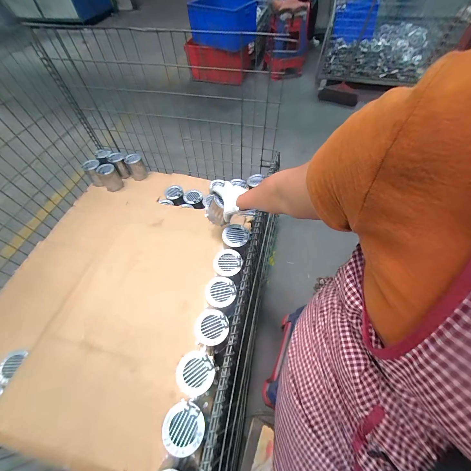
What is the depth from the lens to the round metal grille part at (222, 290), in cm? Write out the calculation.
Edges: (220, 276), (220, 309)
Actual size across the view: about 9.3 cm
Size in the image = 309 - 276 = 33 px
Focal length: about 220 px
Depth = focal length * actual size / size in the image = 220 * 9.3 / 33 = 62.0 cm
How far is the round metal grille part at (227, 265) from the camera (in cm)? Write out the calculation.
Edges: (213, 263), (243, 263)
Actual size across the view: about 9.1 cm
Size in the image = 243 - 213 = 30 px
Depth = focal length * actual size / size in the image = 220 * 9.1 / 30 = 66.7 cm
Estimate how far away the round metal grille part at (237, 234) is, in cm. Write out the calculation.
Edges: (221, 236), (250, 236)
Actual size across the view: about 9.4 cm
Size in the image = 250 - 221 = 29 px
Depth = focal length * actual size / size in the image = 220 * 9.4 / 29 = 71.3 cm
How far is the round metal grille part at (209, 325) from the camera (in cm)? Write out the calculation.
Edges: (211, 309), (211, 346)
Actual size across the view: about 9.9 cm
Size in the image = 346 - 309 = 37 px
Depth = focal length * actual size / size in the image = 220 * 9.9 / 37 = 58.9 cm
